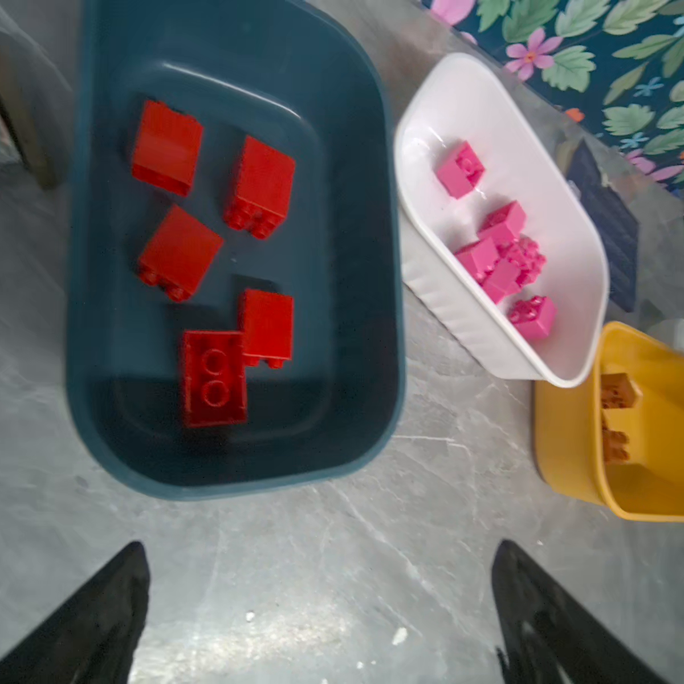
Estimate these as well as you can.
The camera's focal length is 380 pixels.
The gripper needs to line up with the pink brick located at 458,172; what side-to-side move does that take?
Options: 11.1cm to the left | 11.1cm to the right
11.1cm to the right
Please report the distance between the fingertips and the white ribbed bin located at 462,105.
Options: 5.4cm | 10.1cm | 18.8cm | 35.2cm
35.2cm
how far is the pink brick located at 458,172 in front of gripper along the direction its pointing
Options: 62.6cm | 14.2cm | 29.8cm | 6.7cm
29.8cm
